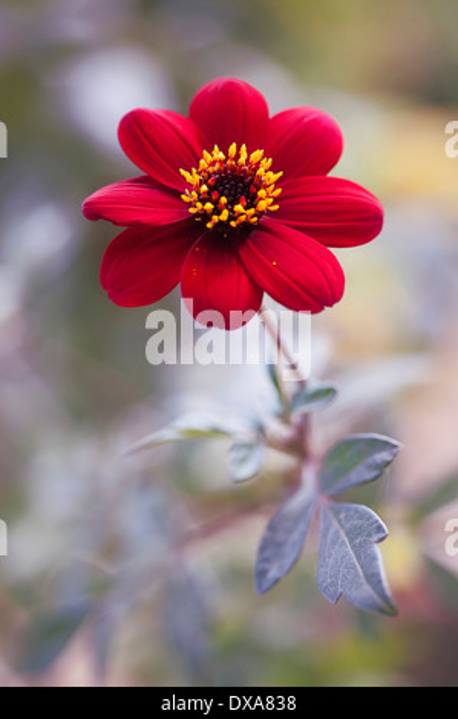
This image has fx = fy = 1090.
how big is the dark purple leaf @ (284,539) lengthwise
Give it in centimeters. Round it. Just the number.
3
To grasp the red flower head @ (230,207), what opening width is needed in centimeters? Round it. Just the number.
7
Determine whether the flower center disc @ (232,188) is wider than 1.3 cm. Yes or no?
yes
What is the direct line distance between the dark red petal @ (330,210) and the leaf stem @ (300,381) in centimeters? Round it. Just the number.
5
